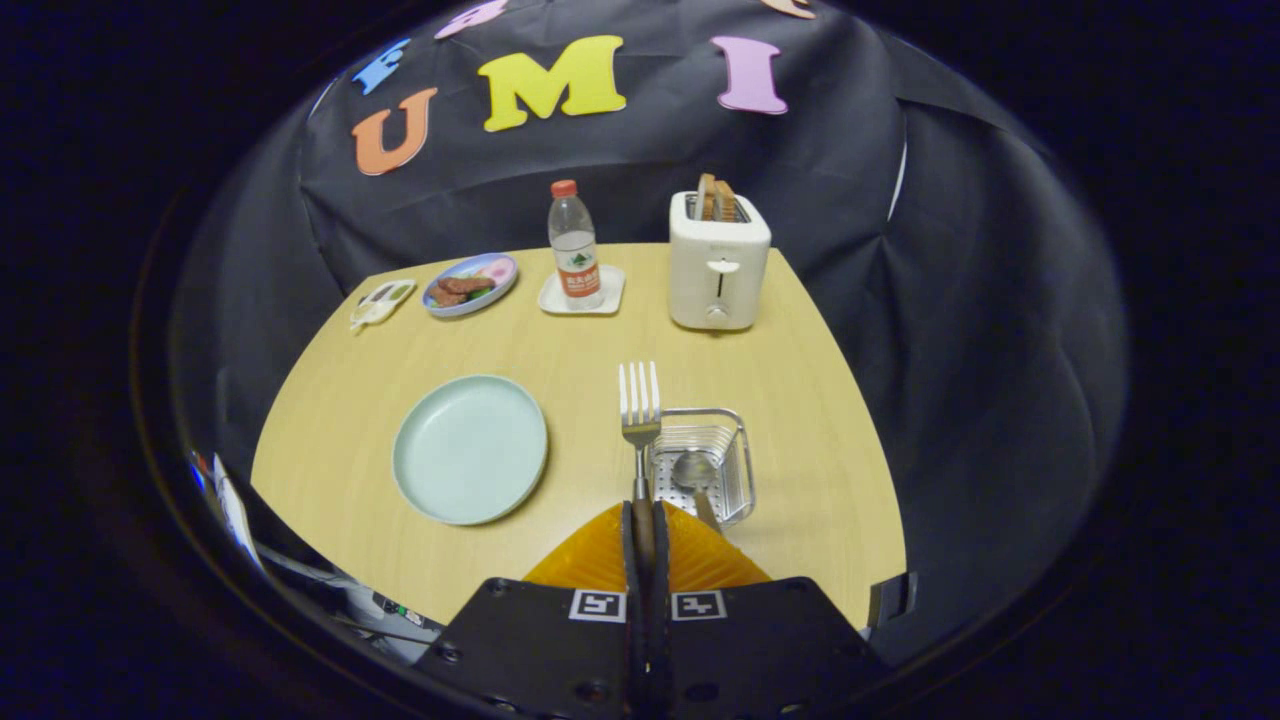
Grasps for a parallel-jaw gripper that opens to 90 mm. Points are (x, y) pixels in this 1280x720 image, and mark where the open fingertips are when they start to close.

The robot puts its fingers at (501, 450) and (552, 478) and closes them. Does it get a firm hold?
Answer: Yes

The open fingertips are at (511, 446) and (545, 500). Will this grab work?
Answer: No

